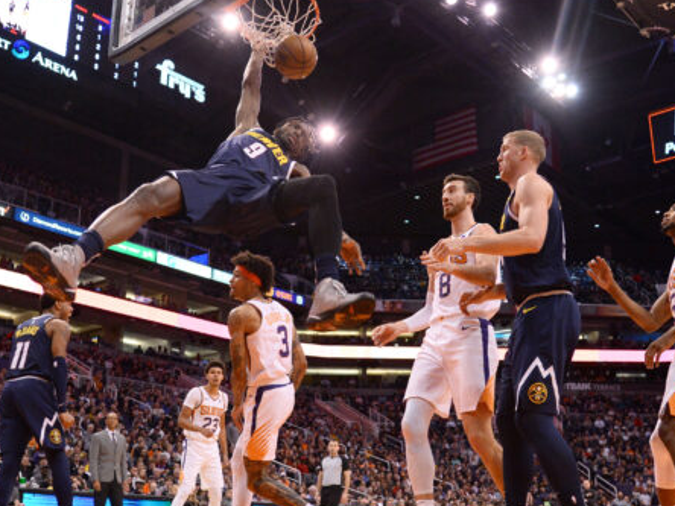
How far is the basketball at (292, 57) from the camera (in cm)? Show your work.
Opposite edges: (295, 34), (295, 80)
True size ≈ 31.1 cm
Size in the image = 80 - 34 = 46 px
Focal length ≈ 770 px
Distance from the camera = focal length · true size / size in the image = 770 · 31.1 / 46 = 520.6 cm
